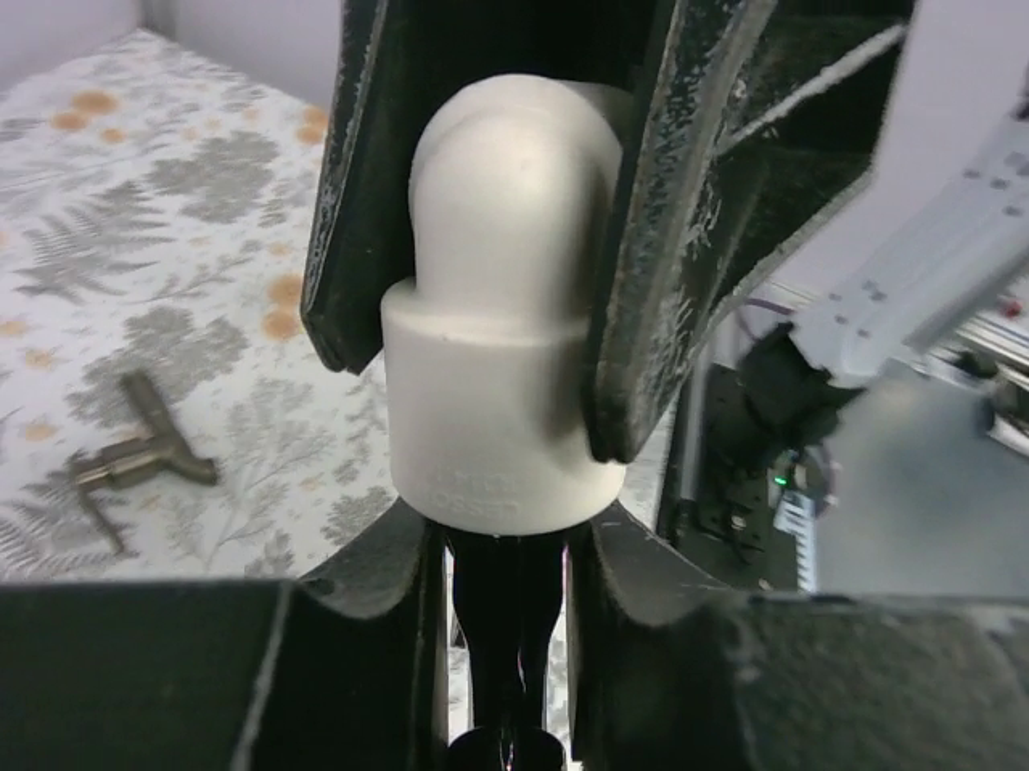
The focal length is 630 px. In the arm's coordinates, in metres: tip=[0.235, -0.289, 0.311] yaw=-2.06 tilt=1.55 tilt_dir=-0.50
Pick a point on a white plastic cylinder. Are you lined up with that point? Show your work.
White plastic cylinder: pixel (516, 159)
Where the gripper would land if it went straight down: (515, 470)
Offset right in the image ≈ -0.022 m
Offset up in the image ≈ -0.012 m (measured in the arm's xy plane; from this camera angle, the point appears above the landing spot)
Image right, in the arm's axes = (cos(yaw), sin(yaw)) = (cos(-2.06), sin(-2.06)) = (-0.470, -0.883)
Image up, in the arm's axes = (-sin(yaw), cos(yaw)) = (0.883, -0.470)
Move = offset right · image right + offset up · image up = -0.022 · (-0.470, -0.883) + (-0.012) · (0.883, -0.470) = (0.000, 0.025) m
New position = tip + move = (0.235, -0.289) + (0.000, 0.025) = (0.235, -0.264) m
Distance to move = √(0.000² + 0.025²) = 0.025 m
Lined up (within 0.02 m)? 0.025 ≥ 0.02, so no
